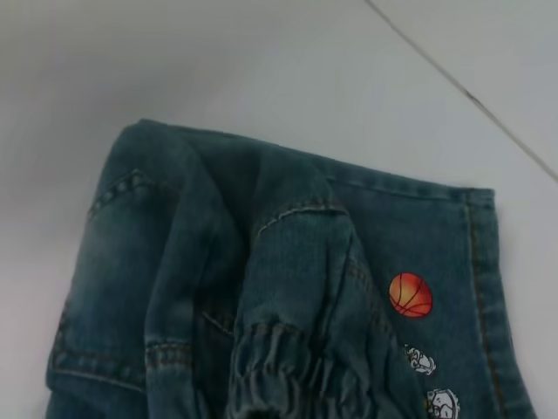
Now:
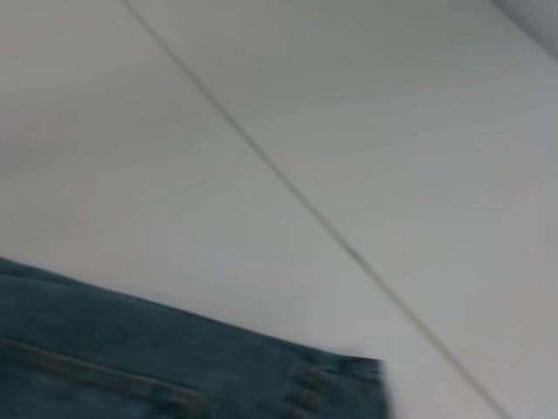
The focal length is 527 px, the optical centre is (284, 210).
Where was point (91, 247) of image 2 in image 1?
[250, 110]
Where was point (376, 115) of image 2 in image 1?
out of view
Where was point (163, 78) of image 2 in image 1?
out of view
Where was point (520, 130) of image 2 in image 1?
out of view
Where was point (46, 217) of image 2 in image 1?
[214, 90]
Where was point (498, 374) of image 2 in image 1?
out of view
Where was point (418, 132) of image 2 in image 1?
out of view
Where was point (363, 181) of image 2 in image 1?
[490, 29]
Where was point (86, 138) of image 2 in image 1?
[234, 22]
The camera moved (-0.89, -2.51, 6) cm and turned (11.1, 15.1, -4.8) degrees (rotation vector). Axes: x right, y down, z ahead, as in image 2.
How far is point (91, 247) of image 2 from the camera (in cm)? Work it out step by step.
Match in image 1: (250, 110)
Lens distortion: small
Corrected for the turn = (250, 110) rotated by (-11.1, -15.1, 4.8) degrees = (111, 203)
Parallax in y = 203 − 247 = -44 px
Pixels from centre = 203 − 210 = -7 px
Depth = (focal length × move down − pixels from centre × move ahead) / parallax = (527 × (-2.51) − (-7) × 6) / (-44) = (-1322.77 − (-42)) / (-44) = -1280.77 / (-44) = 29.1 cm
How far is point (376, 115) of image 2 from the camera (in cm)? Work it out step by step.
Match in image 1: out of view, so can't triangulate
Estimated depth ≈ 49.8 cm
